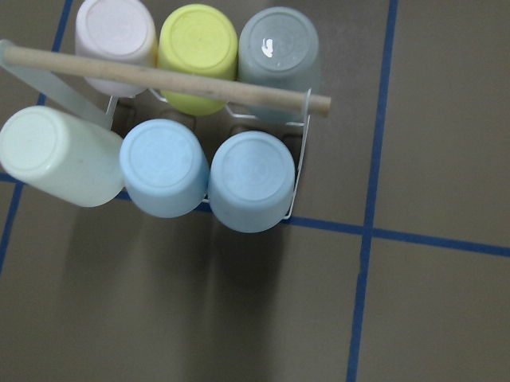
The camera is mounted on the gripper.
estimated width of the pale blue cup @ <163, 162>:
0.059 meters
distance camera to the pale blue cup @ <163, 162>:
0.261 meters
